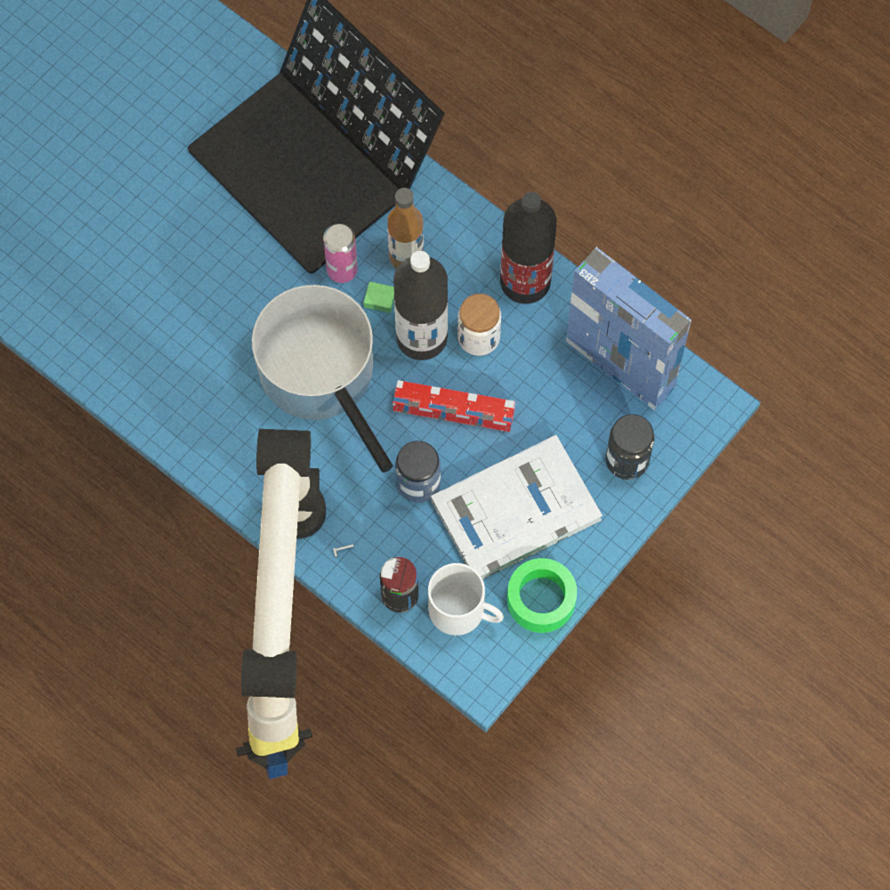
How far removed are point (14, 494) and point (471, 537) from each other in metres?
1.257

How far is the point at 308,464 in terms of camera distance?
11.979ft

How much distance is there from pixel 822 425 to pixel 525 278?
1.083 meters

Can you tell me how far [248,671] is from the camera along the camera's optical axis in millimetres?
3553

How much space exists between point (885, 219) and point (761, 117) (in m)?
0.348

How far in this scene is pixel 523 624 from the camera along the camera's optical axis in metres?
3.918

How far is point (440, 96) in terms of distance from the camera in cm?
515.1

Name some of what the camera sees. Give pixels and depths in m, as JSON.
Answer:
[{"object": "mug", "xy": [458, 600], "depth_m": 3.947}, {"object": "jar", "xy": [629, 447], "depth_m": 3.910}]

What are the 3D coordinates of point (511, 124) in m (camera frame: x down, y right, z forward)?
(-0.683, 0.141, 5.127)

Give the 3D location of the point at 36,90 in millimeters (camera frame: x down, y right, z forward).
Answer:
(-631, -727, 4284)

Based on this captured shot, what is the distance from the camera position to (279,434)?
11.927ft

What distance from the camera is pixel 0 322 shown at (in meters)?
4.126

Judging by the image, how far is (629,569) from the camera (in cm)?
477.8

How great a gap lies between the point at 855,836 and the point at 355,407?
1391 millimetres

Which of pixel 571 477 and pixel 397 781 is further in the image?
pixel 397 781

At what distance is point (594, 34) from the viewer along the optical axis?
5204 mm

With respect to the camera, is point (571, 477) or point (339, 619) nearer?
point (571, 477)
